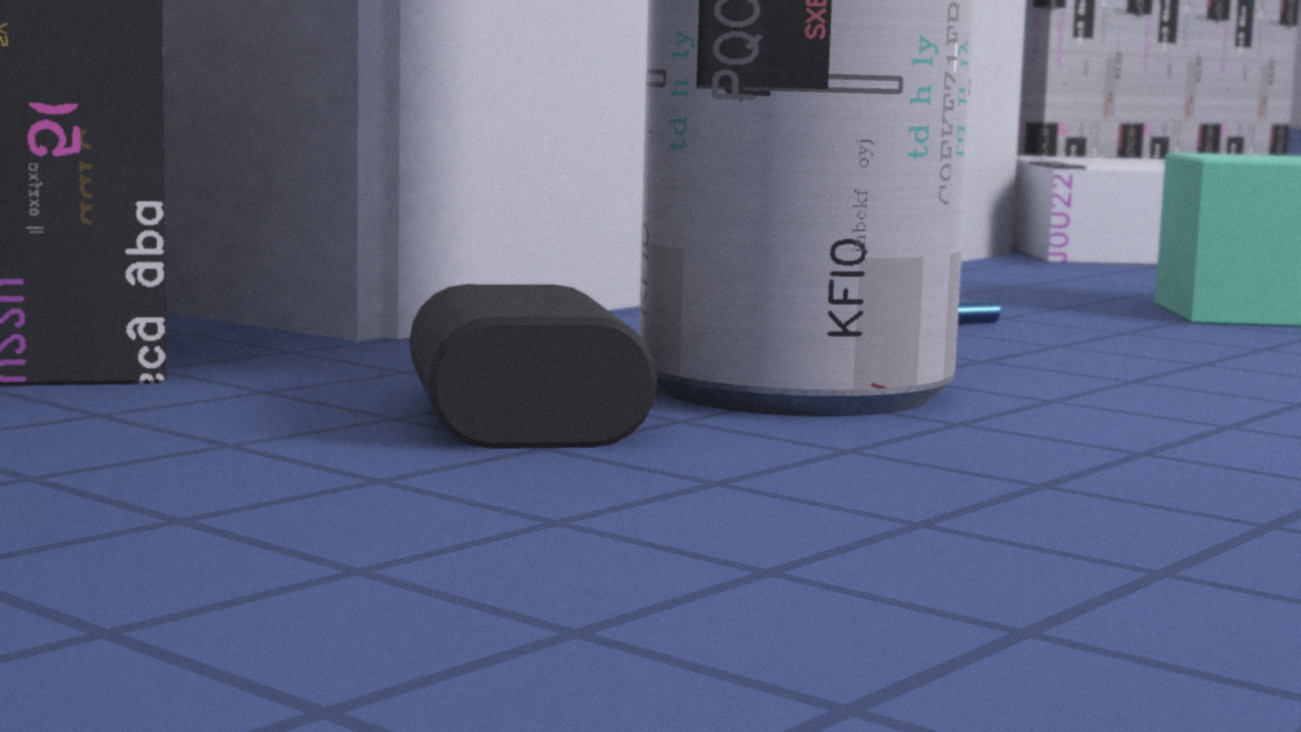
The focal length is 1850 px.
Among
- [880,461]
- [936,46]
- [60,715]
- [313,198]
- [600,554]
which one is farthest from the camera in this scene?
[313,198]

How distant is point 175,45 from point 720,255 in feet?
0.49

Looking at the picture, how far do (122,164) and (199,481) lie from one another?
82 millimetres

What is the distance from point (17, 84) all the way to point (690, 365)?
11.4 cm

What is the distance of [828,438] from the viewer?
0.895ft

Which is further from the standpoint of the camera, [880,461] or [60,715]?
[880,461]

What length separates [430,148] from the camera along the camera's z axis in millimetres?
363

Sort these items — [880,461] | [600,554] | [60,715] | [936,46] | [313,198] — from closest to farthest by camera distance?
1. [60,715]
2. [600,554]
3. [880,461]
4. [936,46]
5. [313,198]

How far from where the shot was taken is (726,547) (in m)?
0.21

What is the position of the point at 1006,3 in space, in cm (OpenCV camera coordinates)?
(10.7, -10.9, 55.8)

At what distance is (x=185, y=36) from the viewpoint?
37.7 cm

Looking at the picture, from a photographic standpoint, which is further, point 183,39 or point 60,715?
point 183,39

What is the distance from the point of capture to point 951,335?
0.30m

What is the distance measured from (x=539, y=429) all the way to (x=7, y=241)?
9.7 cm

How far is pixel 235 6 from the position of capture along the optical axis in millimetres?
367

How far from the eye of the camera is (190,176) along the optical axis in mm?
381

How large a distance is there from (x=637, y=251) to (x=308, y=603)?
0.25m

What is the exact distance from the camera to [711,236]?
0.941 ft

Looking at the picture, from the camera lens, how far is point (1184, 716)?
0.512ft

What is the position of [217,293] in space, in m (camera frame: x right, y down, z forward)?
(-0.089, -0.015, 0.380)

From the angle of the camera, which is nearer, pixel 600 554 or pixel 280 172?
pixel 600 554

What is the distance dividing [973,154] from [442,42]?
23.4 centimetres

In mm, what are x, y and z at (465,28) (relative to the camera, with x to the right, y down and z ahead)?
(-37, -67, 367)
